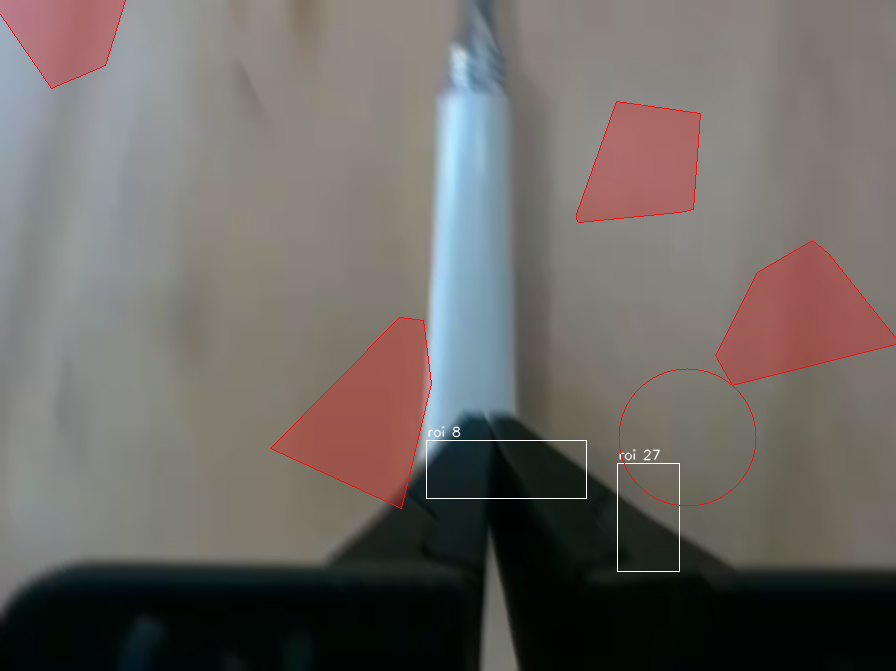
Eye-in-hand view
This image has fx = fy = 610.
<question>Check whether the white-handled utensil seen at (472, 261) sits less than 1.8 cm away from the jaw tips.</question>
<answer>No</answer>
